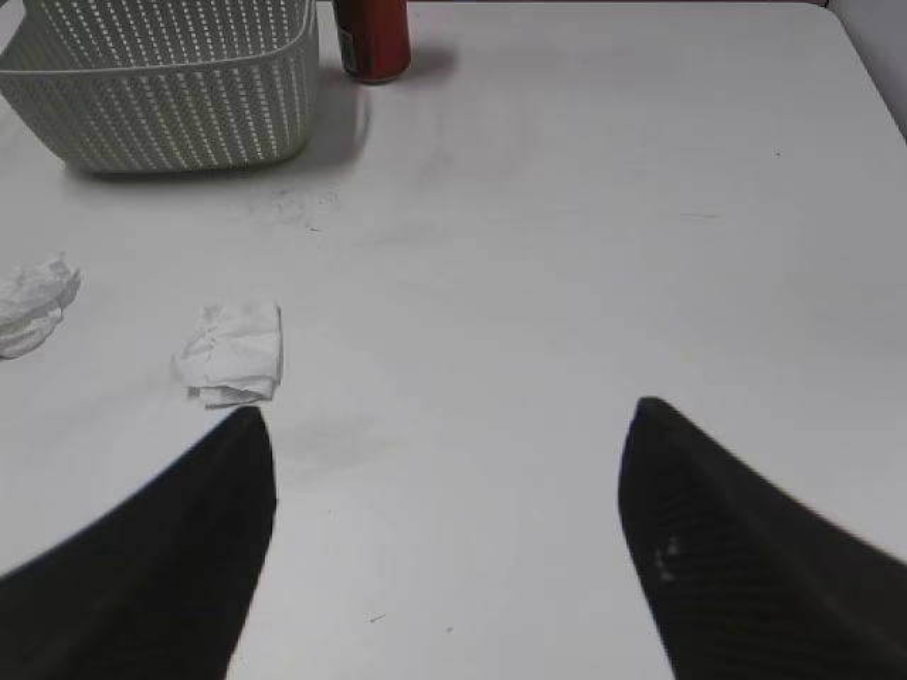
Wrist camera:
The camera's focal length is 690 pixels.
Q: lateral offset of the basket near <163, 85> from the gripper fingers, in centimeters? Use signs: + is left.
A: 16.3
Q: on the wrist cam picture how far up or down is the basket near <163, 85> from where the fingers aim
Give it in centimeters. Positive means down.
A: -2.5
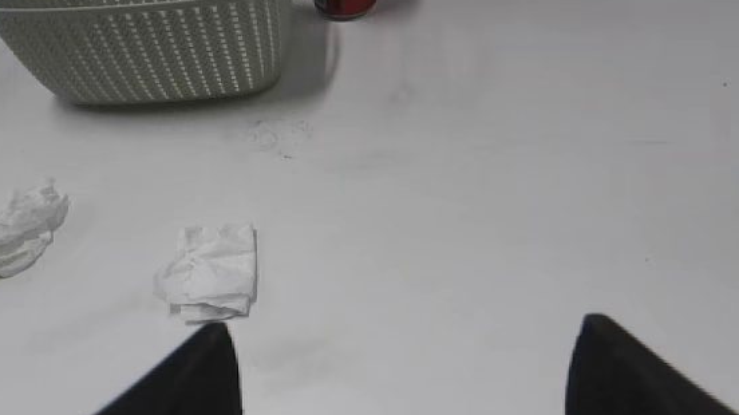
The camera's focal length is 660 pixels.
Q: lateral offset of the small flat wad near <210, 271> from the gripper fingers, in centimeters? Positive means left.
A: 11.0
